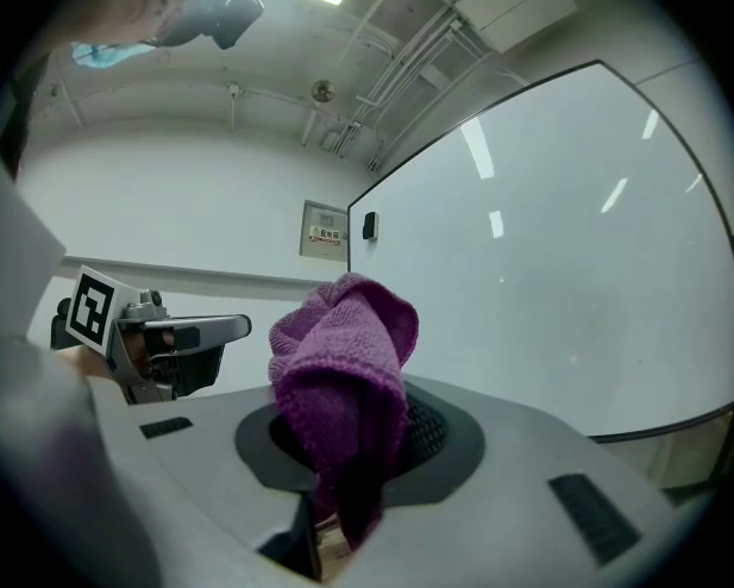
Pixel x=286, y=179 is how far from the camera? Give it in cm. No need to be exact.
Roughly 141cm from the viewpoint.

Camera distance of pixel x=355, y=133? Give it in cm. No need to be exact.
It's roughly 154cm from the lens.

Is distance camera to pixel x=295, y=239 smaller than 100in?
Yep

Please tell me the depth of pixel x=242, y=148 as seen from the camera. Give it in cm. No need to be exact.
Roughly 120cm.

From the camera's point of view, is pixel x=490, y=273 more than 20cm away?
Yep

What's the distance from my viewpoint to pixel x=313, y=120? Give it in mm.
Maybe 1294mm.

